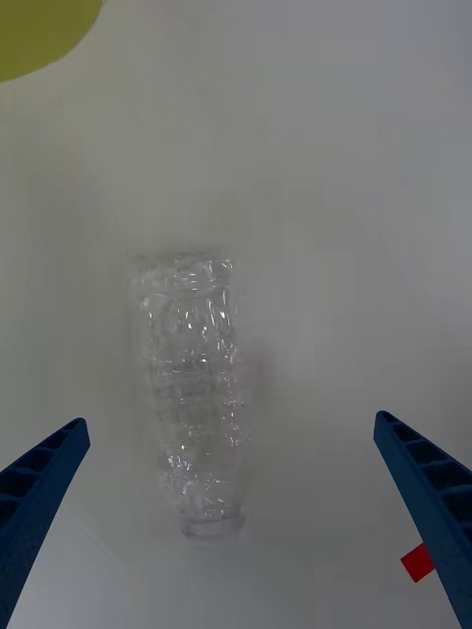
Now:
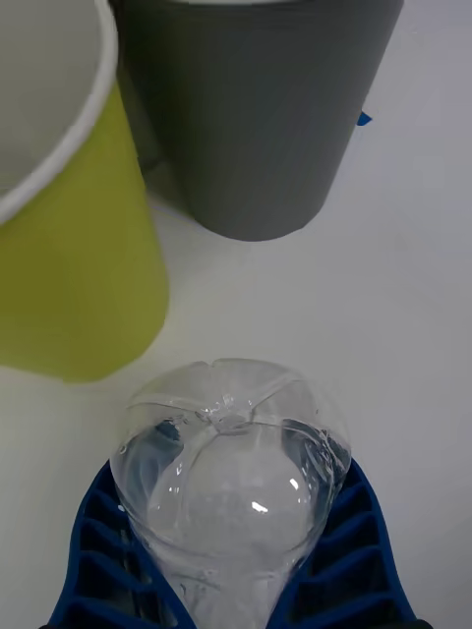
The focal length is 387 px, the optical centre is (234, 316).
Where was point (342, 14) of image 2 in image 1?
out of view
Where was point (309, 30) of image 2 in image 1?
out of view
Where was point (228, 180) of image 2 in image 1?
out of view
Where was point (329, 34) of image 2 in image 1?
out of view
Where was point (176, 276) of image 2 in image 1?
out of view
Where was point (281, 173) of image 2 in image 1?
out of view
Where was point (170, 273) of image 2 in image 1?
out of view
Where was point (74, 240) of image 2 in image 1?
out of view
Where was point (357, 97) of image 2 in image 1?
out of view
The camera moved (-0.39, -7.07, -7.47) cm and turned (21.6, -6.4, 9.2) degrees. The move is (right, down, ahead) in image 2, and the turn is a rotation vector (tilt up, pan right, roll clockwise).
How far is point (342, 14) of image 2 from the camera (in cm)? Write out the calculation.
Match in image 1: out of view, so can't triangulate
Depth by eye ≈ 17.4 cm
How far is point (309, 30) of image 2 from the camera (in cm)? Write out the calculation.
Match in image 1: out of view, so can't triangulate
Depth by eye ≈ 17.7 cm
